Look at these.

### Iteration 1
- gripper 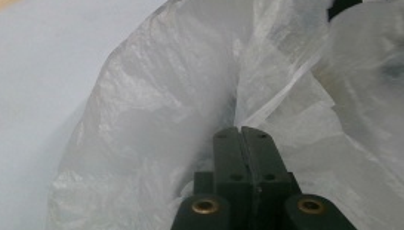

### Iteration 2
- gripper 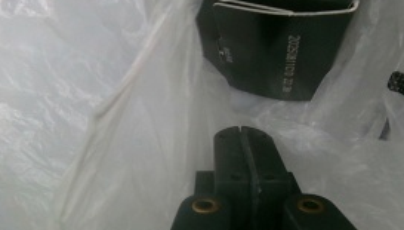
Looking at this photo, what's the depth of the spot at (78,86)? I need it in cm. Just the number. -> 13.2
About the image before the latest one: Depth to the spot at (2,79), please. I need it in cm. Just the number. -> 29.1
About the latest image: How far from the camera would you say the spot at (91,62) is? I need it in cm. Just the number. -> 13.5
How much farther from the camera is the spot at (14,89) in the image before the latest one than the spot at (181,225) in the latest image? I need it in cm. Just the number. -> 21.9
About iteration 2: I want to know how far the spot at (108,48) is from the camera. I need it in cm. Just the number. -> 13.6
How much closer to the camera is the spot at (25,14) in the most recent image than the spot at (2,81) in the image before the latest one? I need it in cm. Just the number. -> 14.7
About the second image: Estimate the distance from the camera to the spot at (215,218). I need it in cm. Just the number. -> 6.6
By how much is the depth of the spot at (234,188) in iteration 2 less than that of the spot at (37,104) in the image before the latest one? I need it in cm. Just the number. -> 19.5
